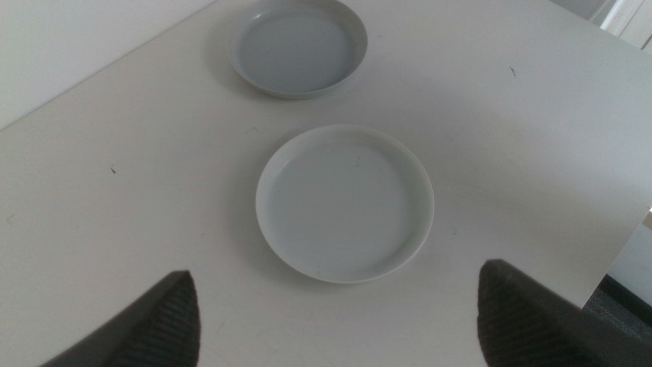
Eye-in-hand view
Prompt: tool tip to the white bowl @ <344, 202>, distance please
[m] Number only.
Response: 0.387

